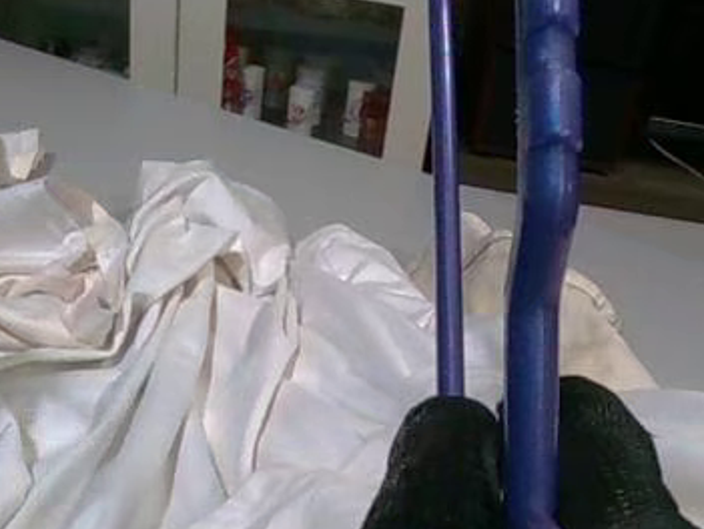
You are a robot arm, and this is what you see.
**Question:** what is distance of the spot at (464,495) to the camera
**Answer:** About 6.8 cm.

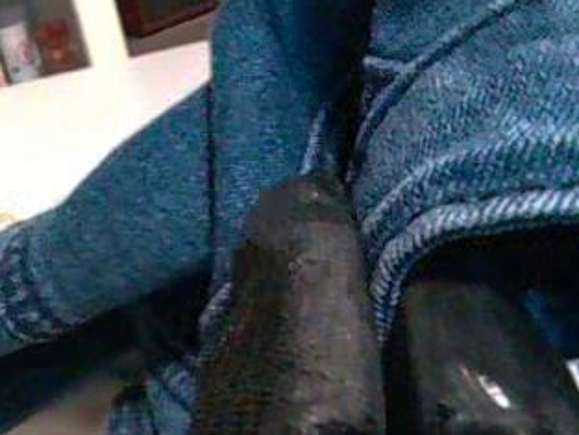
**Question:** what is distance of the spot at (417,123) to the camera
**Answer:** About 8.4 cm.

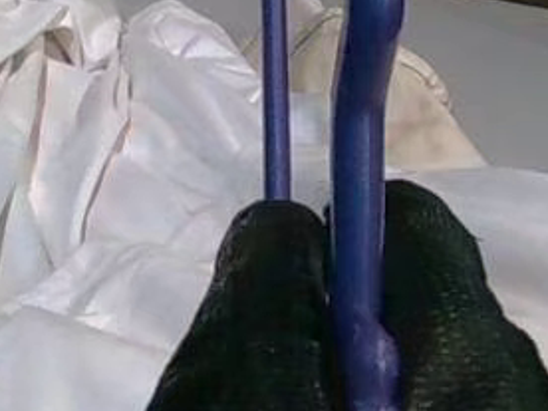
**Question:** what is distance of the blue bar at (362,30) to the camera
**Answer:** About 7.1 cm.

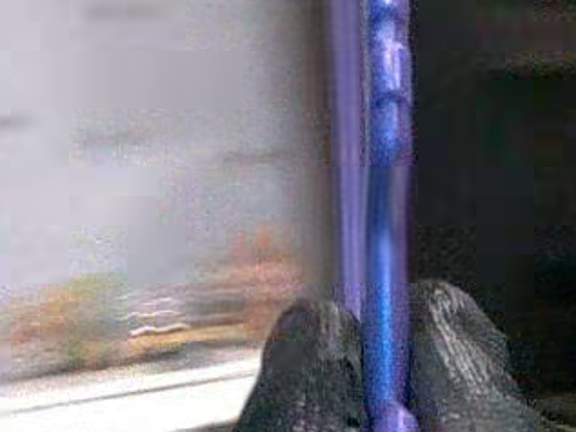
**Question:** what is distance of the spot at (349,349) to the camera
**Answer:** About 7.9 cm.

